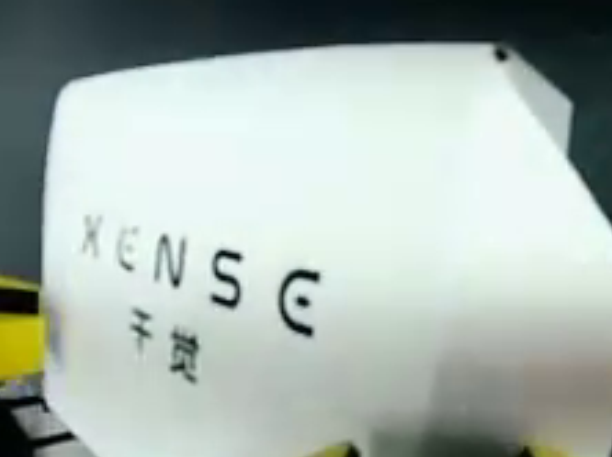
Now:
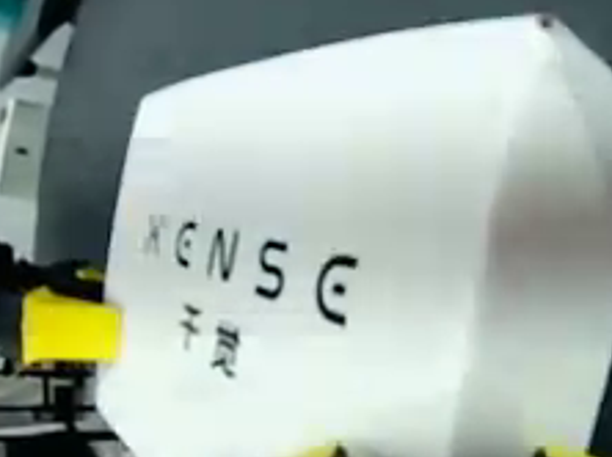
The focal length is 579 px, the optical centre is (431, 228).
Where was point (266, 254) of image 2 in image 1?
[218, 263]
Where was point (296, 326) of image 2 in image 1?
[259, 335]
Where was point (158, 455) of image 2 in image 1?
[119, 453]
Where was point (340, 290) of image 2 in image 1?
[304, 302]
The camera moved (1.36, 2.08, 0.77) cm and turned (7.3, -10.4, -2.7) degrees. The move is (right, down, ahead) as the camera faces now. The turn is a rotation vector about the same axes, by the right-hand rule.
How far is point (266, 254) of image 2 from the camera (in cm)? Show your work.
In image 1: (218, 263)
Lens distortion: too large to triangulate
Depth by eye ≈ 14.1 cm
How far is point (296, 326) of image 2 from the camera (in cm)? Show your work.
In image 1: (259, 335)
Lens distortion: too large to triangulate
Depth by eye ≈ 12.9 cm
